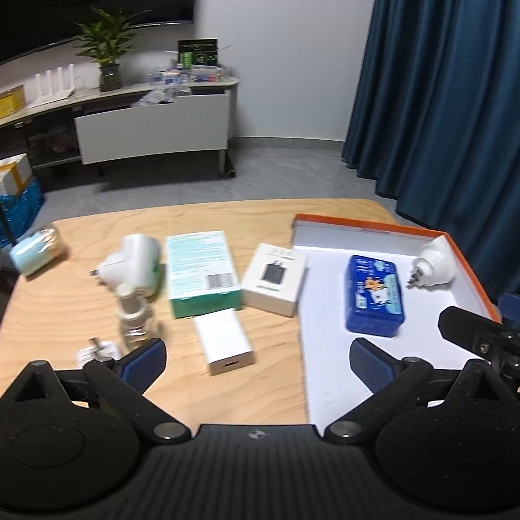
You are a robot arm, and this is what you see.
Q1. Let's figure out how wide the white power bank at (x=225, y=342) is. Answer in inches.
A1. 1.5 in.

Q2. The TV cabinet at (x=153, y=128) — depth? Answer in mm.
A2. 987 mm.

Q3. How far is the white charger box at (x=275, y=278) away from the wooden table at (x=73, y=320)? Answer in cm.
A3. 22.4 cm.

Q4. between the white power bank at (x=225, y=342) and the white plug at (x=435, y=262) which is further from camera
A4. The white plug.

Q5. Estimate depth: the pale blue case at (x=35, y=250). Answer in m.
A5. 0.303 m.

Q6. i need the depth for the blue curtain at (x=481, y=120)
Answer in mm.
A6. 757 mm.

